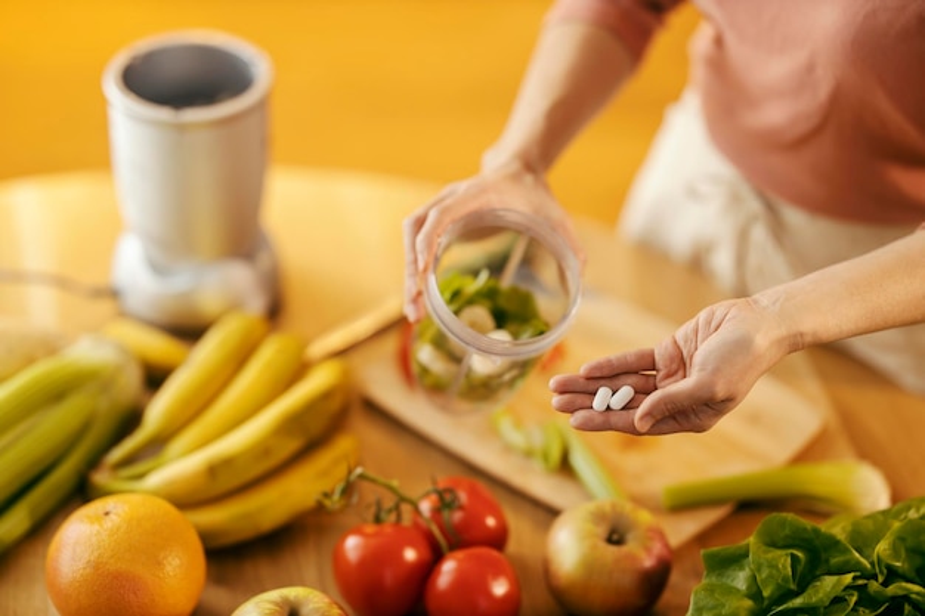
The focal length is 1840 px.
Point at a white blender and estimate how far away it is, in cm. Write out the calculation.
Pixel: (191, 178)
Opposite edges: (185, 33), (194, 331)
Size in pixels = √((194 − 185)² + (331 − 33)²) = 298 px
Physical size ≈ 20.6 cm
Distance = focal length × physical size / size in pixels = 1840 × 20.6 / 298 = 127.2 cm
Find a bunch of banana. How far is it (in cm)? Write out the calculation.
Pixel: (237, 433)
Opposite edges: (92, 495), (349, 380)
Size in pixels = √((349 − 92)² + (495 − 380)²) = 282 px
Physical size ≈ 18.3 cm
Distance = focal length × physical size / size in pixels = 1840 × 18.3 / 282 = 119.4 cm
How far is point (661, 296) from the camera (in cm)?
136.1
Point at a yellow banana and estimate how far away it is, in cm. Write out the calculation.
Pixel: (247, 442)
Opposite edges: (93, 492), (347, 389)
Size in pixels = √((347 − 93)² + (492 − 389)²) = 274 px
Physical size ≈ 17.5 cm
Distance = focal length × physical size / size in pixels = 1840 × 17.5 / 274 = 117.5 cm
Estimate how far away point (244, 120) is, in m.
1.222
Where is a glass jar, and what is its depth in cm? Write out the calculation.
Pixel: (492, 308)
Opposite edges: (444, 408), (537, 217)
Size in pixels = √((537 − 444)² + (408 − 217)²) = 212 px
Physical size ≈ 13.4 cm
Distance = focal length × physical size / size in pixels = 1840 × 13.4 / 212 = 116.3 cm
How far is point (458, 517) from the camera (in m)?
1.131
